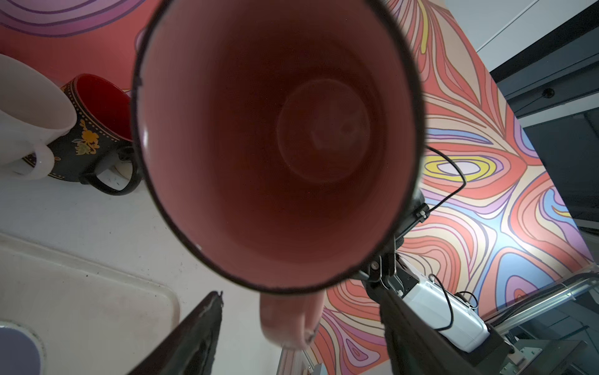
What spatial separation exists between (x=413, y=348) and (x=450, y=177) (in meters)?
0.738

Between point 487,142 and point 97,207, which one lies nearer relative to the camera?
point 97,207

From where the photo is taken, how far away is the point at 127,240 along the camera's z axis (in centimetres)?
34.4

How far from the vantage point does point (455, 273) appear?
0.672 m

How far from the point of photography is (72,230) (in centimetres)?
28.1

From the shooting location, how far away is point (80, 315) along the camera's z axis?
246mm

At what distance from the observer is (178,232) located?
0.206 ft

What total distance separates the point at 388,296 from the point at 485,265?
818mm

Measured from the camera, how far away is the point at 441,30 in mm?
656

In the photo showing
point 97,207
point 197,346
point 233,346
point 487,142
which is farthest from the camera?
point 487,142

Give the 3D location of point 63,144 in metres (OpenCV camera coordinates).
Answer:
(-0.305, -0.047, 0.269)

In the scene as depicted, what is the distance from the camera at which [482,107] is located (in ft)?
2.128

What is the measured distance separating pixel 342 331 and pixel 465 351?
0.448 meters

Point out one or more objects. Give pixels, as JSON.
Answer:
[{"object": "handle", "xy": [289, 319]}]

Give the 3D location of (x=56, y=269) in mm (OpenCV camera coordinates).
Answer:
(-288, 94, 247)

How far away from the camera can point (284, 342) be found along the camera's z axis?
0.275 ft

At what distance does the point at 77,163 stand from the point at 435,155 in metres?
0.827
